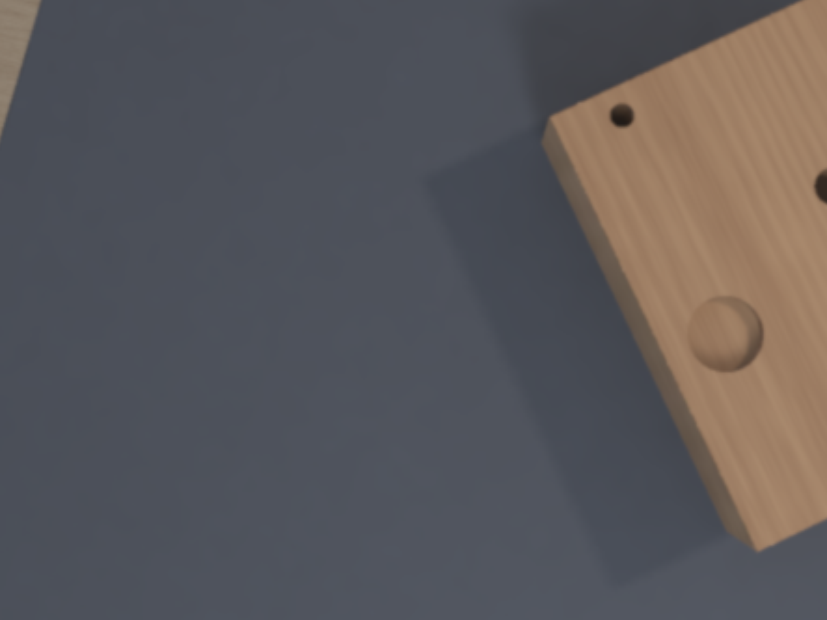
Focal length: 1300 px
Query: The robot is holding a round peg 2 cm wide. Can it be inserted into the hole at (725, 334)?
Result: yes
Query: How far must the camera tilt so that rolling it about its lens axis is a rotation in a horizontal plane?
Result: 4 degrees
